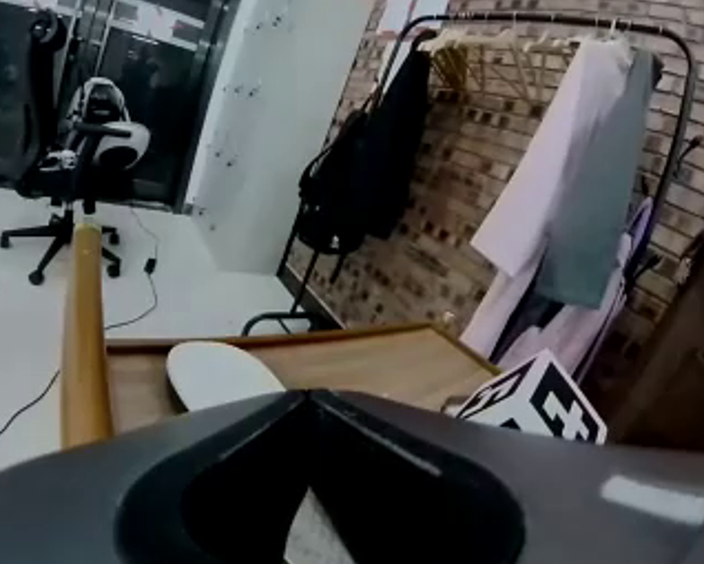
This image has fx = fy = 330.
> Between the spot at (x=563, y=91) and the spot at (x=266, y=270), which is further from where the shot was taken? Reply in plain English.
That's the spot at (x=266, y=270).
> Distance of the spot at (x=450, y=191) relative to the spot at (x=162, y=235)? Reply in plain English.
Somewhere around 171 cm.
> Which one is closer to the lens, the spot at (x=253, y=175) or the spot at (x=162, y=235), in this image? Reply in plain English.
Going with the spot at (x=253, y=175).
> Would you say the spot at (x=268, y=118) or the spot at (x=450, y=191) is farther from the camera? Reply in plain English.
The farther one is the spot at (x=268, y=118).
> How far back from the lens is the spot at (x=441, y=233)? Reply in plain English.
Roughly 129 cm from the viewpoint.
